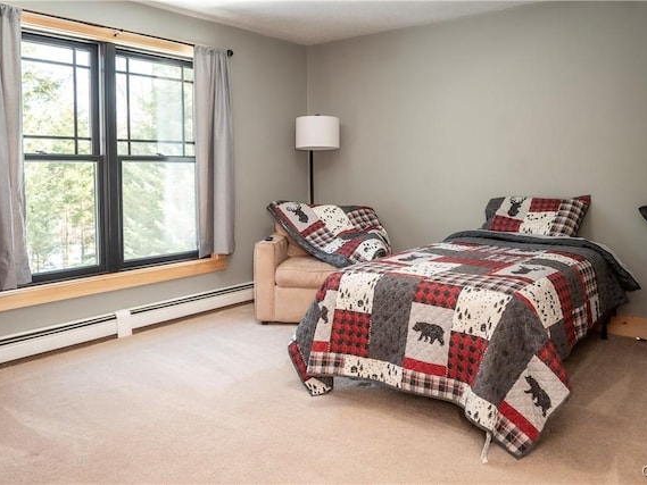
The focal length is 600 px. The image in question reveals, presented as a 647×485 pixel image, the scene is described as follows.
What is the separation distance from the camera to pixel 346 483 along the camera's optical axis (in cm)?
209

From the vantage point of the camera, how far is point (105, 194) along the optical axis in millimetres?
3966

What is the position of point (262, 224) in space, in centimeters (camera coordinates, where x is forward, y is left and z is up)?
(514, 53, 16)

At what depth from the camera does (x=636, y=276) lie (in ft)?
13.0

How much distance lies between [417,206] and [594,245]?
1570 mm

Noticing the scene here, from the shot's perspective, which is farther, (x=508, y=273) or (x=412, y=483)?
(x=508, y=273)

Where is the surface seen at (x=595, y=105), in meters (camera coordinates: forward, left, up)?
(4.04, -1.84, 0.93)

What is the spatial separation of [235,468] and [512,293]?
1.30 meters

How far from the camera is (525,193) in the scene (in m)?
4.37

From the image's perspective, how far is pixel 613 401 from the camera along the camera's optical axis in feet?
9.20

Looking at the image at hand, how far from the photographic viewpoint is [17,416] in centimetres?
269

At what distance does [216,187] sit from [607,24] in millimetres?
2942

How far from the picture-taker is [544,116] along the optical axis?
4.26 metres

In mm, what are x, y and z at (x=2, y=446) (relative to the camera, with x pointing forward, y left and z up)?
(2388, 1280, -817)

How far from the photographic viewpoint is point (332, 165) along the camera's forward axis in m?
5.44

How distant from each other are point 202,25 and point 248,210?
4.86 ft

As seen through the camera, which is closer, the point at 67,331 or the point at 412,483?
the point at 412,483

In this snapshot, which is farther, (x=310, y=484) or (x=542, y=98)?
(x=542, y=98)

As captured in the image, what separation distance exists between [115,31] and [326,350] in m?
2.57

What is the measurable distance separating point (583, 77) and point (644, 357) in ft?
6.20

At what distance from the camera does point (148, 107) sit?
4.25 metres

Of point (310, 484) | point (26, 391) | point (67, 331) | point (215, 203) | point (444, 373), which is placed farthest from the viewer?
point (215, 203)

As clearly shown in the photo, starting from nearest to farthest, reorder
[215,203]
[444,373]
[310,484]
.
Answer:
[310,484] < [444,373] < [215,203]
